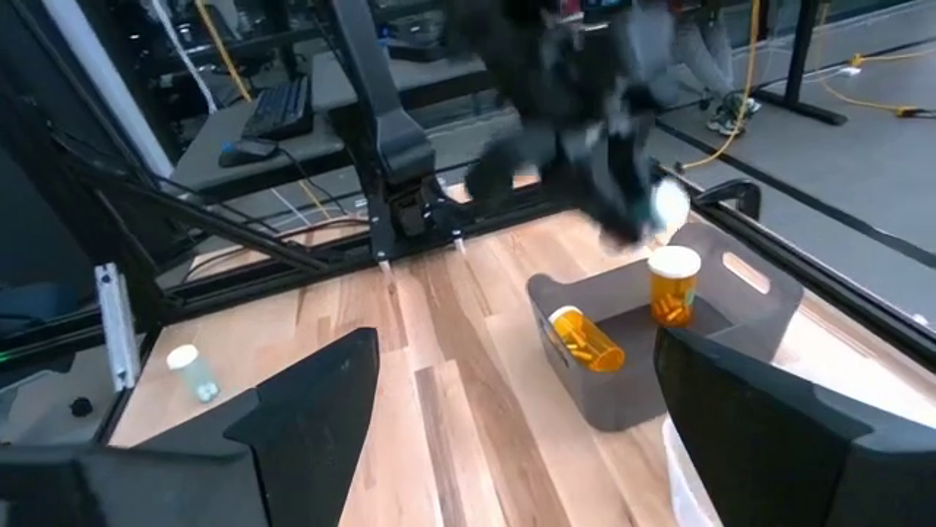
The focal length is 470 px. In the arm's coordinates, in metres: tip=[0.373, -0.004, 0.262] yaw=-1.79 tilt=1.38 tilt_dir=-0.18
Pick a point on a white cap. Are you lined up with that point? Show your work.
White cap: pixel (674, 262)
Going straight down, the gripper lands: below the picture
Gap right in the picture ≈ 0.142 m
Gap up in the picture ≈ 0.298 m
Picture right, in the arm's axes = (cos(yaw), sin(yaw)) = (cos(-1.79), sin(-1.79)) = (-0.217, -0.976)
Picture up, in the arm's axes = (-sin(yaw), cos(yaw)) = (0.976, -0.217)
Move = gap right * picture right + gap up * picture up = 0.142 * (-0.217, -0.976) + 0.298 * (0.976, -0.217) = (0.260, -0.203) m
Goal = tip + move = (0.373, -0.004) + (0.260, -0.203) = (0.633, -0.207) m
Length of the move = sqrt(0.260^2 + (-0.203)^2) = 0.330 m
Lined up (within 0.02 m)? 0.330 >= 0.02, so no
